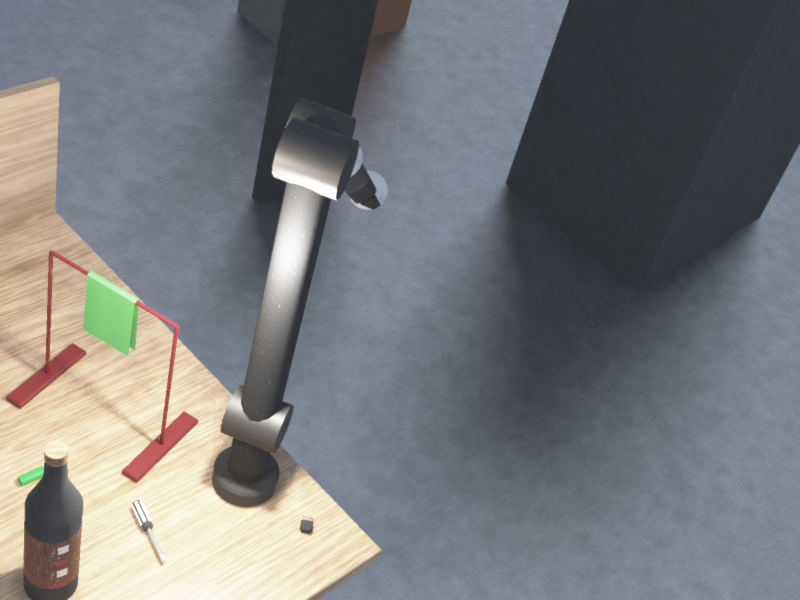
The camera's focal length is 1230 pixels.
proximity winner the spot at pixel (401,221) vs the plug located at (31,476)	the plug located at (31,476)
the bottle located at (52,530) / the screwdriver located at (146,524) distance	0.25 m
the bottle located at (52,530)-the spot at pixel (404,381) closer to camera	the bottle located at (52,530)
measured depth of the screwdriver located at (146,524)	1.85 m
